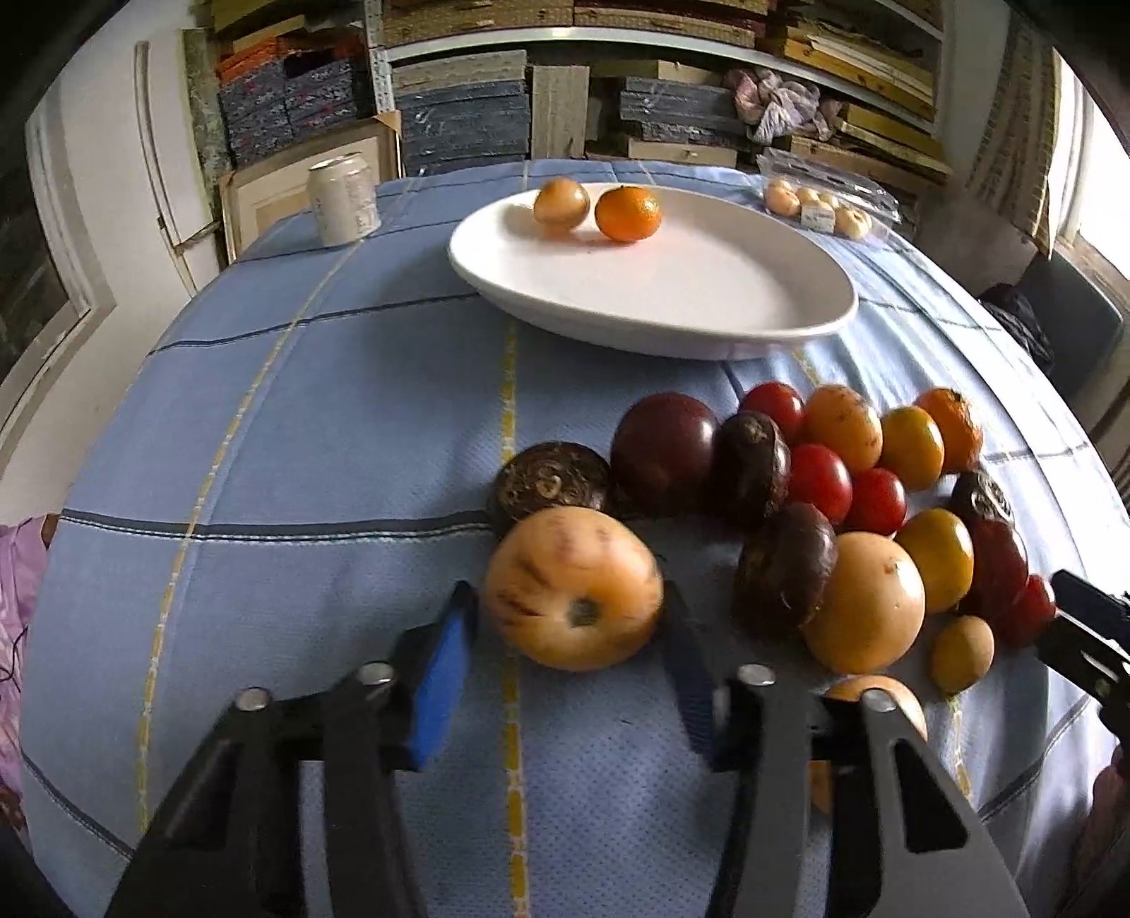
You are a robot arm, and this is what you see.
Find the depth of the large tan fruit. Use centimeters. Leave out the unit. -> 9.8
Not the length, the width: how wide is the large tan fruit? Use centimeters. Leave out the unit. -> 4.5
Checking: how far is the pale can from my camera right now? Use centimeters. Leave out the unit. -> 29.4
what depth is the white oval plate at
Use centimeters. Leave out the unit. -> 22.7
